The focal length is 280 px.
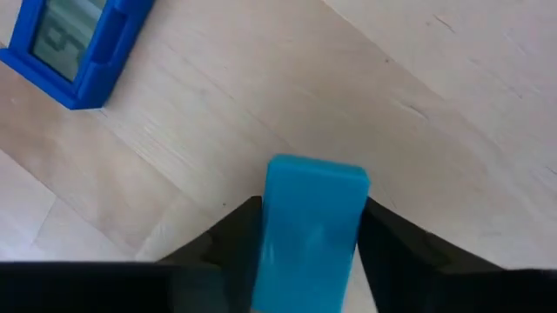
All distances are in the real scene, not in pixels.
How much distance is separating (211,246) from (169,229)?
5.3cm

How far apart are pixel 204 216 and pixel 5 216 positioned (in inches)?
3.61

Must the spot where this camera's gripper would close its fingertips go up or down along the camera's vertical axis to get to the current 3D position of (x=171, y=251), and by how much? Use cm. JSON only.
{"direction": "down", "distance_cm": 1.8}

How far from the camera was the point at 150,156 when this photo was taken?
10.4cm

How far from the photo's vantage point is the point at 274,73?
0.296 ft

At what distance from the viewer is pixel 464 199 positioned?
9.0 centimetres

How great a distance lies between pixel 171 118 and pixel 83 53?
0.124 ft

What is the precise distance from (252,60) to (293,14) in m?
0.02

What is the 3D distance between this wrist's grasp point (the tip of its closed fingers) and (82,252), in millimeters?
98

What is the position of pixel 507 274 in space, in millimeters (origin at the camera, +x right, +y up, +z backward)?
(34, -17, -41)

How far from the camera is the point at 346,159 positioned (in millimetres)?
94

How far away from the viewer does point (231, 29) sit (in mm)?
89

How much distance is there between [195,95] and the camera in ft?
0.31

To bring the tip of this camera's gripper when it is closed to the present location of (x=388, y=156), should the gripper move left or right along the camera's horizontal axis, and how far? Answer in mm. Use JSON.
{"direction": "right", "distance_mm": 25}

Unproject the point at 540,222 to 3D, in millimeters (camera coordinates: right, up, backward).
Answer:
(82, -20, -88)

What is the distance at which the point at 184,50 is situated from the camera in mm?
93

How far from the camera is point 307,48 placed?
87 mm

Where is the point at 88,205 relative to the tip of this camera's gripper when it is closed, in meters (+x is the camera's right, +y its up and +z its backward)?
(-0.088, 0.000, -0.004)

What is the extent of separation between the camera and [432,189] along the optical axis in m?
0.09

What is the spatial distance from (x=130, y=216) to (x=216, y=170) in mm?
43

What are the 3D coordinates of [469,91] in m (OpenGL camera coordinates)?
(0.056, 0.020, -0.083)
